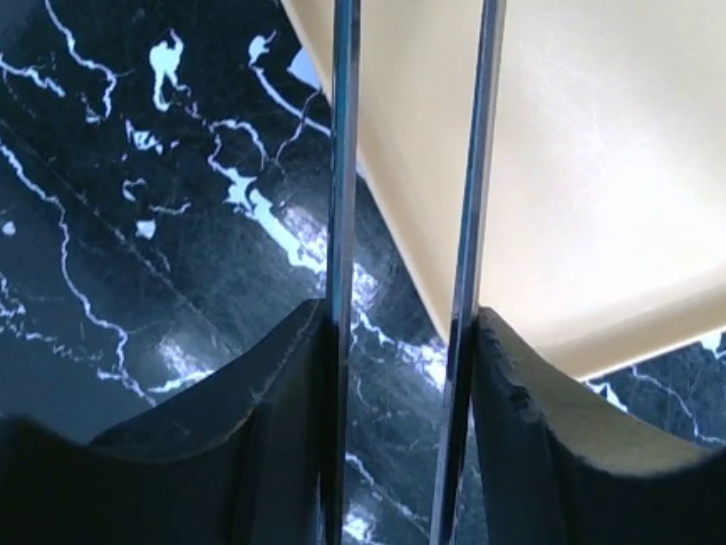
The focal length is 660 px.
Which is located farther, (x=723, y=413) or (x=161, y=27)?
(x=723, y=413)

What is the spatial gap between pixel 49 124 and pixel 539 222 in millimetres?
160

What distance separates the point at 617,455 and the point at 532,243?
0.144m

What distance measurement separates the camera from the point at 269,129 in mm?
207

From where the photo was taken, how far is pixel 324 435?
0.137 m

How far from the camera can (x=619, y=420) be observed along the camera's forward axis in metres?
0.082

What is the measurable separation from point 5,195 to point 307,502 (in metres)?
0.168

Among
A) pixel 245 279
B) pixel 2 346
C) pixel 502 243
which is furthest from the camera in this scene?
pixel 2 346

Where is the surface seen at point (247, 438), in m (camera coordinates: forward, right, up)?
(0.077, -0.013, -0.019)

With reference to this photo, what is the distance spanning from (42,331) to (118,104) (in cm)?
8.9

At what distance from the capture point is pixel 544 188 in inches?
7.79

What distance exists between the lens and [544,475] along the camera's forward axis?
71 mm

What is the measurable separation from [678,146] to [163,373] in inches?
7.49

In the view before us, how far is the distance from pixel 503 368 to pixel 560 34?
0.393ft

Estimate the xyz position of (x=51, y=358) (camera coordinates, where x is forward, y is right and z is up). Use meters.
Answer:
(0.247, -0.113, -0.031)

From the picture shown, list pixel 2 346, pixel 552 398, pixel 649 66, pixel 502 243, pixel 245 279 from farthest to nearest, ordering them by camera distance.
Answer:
pixel 2 346 > pixel 245 279 > pixel 502 243 > pixel 649 66 > pixel 552 398

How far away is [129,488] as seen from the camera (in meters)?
0.047

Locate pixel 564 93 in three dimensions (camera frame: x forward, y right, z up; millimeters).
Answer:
(187, 60, 53)

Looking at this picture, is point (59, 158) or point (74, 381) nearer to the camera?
point (59, 158)

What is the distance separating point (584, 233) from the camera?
7.93 inches

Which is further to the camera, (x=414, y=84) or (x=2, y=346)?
(x=2, y=346)

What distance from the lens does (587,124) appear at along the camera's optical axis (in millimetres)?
190

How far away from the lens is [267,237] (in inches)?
8.64
